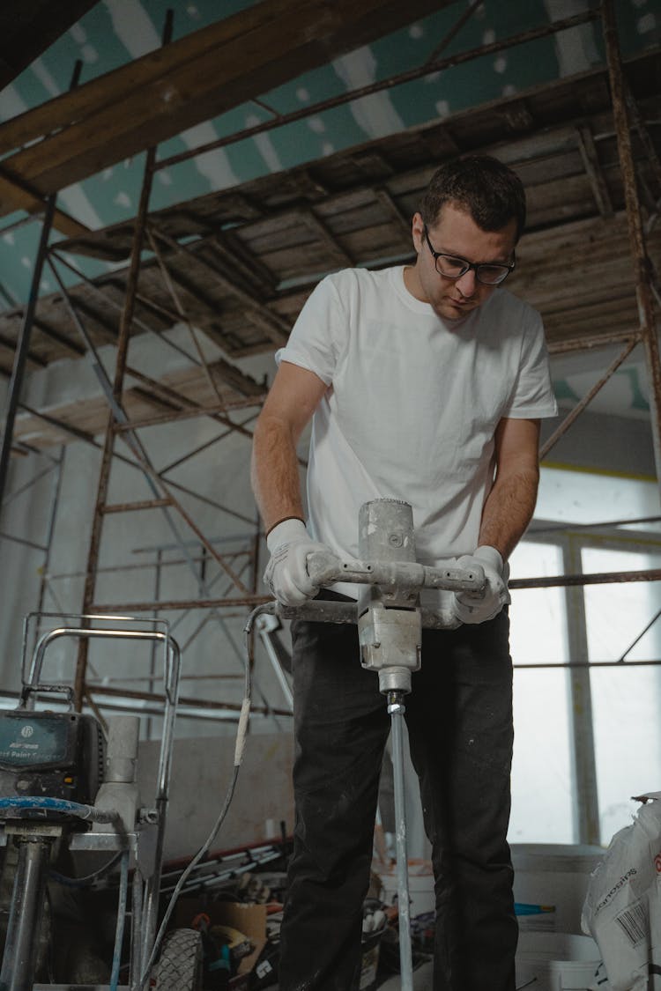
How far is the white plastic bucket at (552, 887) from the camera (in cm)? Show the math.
Endpoints: (511, 852), (603, 852)
Physical span ~ 30.0 cm
Span in pixels = 603 - 511 = 92 px
Focal length ~ 810 px
Distance from the camera = focal length * physical span / span in pixels = 810 * 30.0 / 92 = 264.1 cm
